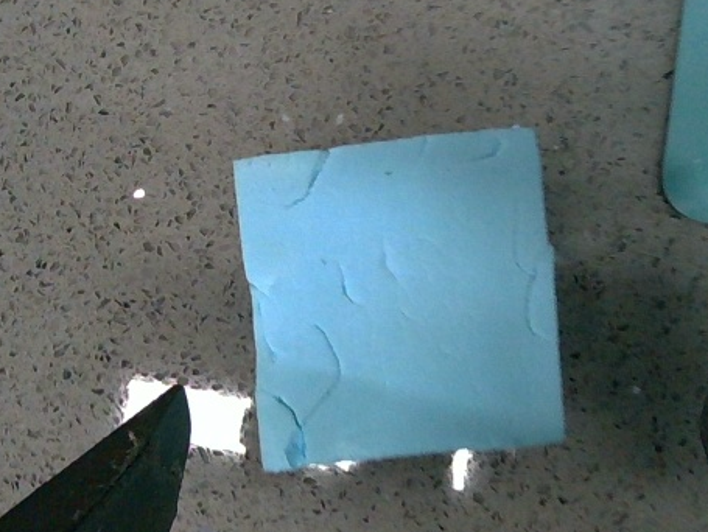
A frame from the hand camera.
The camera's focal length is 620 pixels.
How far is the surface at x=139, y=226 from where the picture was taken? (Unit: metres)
From where the picture was taken, the surface at x=139, y=226 is about 0.175 m away.

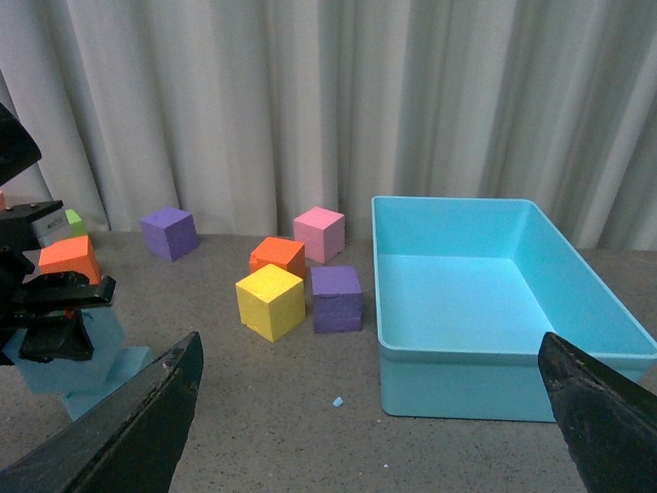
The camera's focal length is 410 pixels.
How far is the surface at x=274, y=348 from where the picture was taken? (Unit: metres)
From where the picture was taken, the surface at x=274, y=348 is about 0.484 m away.

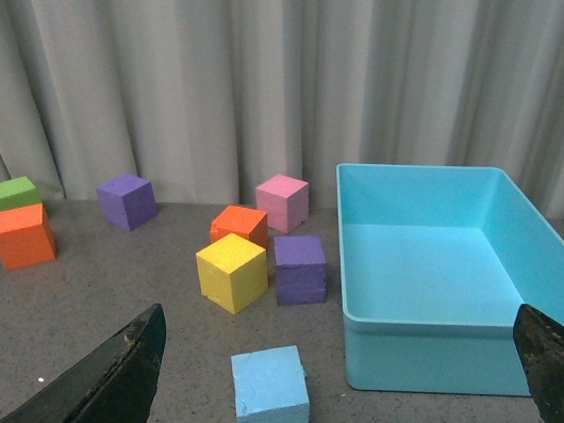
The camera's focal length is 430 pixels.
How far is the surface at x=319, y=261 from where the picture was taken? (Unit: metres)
From where the picture was taken, the surface at x=319, y=261 is about 0.480 m away.

